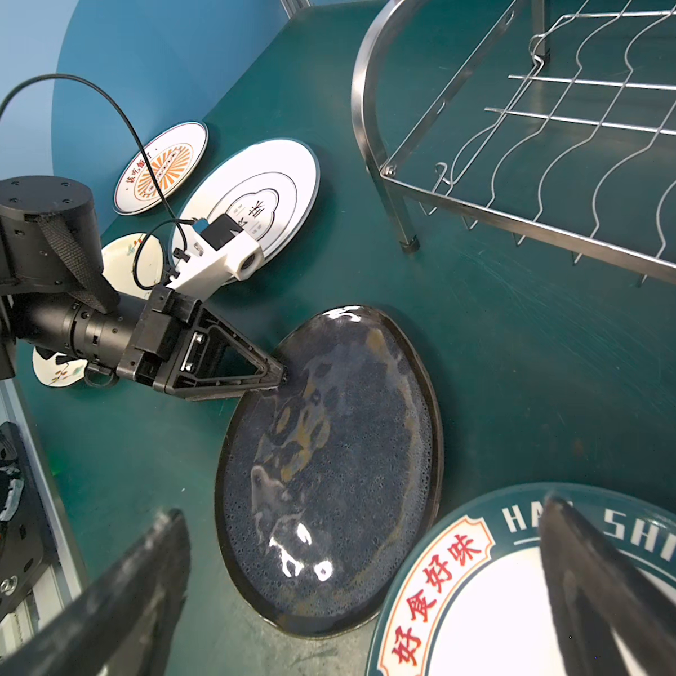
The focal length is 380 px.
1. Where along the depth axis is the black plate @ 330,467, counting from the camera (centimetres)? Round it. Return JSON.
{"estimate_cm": 27}
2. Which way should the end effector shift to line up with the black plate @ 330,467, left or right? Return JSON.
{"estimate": "left"}
